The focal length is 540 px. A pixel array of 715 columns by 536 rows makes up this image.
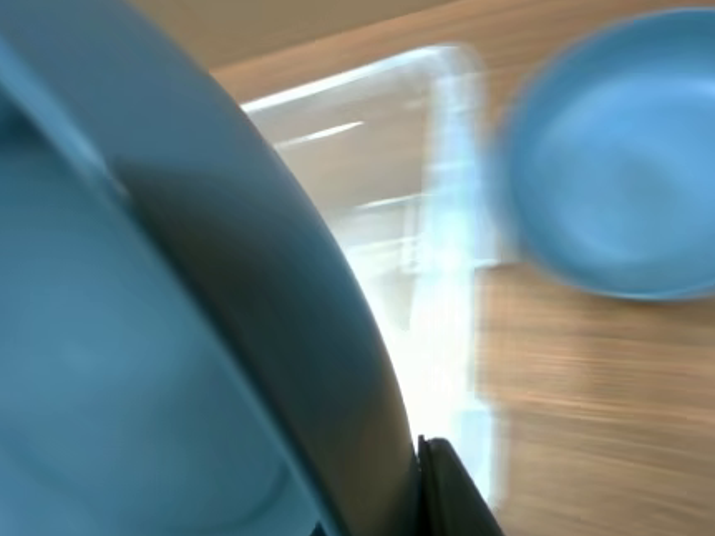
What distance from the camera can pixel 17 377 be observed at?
0.447ft

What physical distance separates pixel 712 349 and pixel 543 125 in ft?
0.596

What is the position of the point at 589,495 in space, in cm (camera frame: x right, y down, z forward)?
(13.5, 13.2, 29.9)

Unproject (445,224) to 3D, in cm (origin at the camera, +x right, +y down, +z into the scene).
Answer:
(7.1, -3.4, 42.3)

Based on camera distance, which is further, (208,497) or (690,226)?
(690,226)

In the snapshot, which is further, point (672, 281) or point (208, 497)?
point (672, 281)

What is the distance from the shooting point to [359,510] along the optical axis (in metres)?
0.060

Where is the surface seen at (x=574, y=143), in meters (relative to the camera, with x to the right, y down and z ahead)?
(0.152, -0.087, 0.361)

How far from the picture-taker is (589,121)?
357 millimetres

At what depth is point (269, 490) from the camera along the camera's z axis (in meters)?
0.122

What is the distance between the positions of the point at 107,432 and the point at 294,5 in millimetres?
568

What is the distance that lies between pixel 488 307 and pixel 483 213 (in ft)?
0.252

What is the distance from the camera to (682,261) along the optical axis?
0.311 m

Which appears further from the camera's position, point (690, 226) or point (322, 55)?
point (322, 55)

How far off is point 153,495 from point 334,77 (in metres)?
0.480

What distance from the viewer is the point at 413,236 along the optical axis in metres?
0.435

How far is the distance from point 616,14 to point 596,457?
0.345 m

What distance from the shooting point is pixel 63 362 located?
0.128 m

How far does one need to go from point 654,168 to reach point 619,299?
0.091 meters

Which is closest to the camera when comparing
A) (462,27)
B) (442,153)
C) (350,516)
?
(350,516)

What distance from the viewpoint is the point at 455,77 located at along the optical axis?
1.579 feet

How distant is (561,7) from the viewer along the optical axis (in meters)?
0.448

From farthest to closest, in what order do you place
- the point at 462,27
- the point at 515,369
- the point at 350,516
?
the point at 462,27 → the point at 515,369 → the point at 350,516
